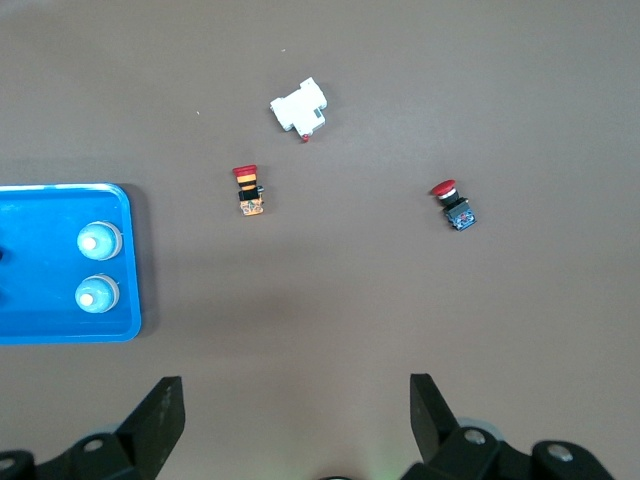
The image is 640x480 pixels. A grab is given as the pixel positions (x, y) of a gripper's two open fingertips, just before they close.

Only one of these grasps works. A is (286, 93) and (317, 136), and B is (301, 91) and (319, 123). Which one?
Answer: A

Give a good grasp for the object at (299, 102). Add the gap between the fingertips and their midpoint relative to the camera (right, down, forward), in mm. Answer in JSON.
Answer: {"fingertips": [[279, 129], [328, 98]], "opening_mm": 90, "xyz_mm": [-29, -200, 607]}

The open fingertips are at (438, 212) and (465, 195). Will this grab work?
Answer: Yes

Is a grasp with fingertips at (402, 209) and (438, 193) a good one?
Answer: No

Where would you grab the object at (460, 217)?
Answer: [[436, 213], [468, 195]]

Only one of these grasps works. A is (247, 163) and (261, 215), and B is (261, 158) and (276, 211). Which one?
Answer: A

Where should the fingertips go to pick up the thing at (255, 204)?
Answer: [[234, 193], [269, 186]]

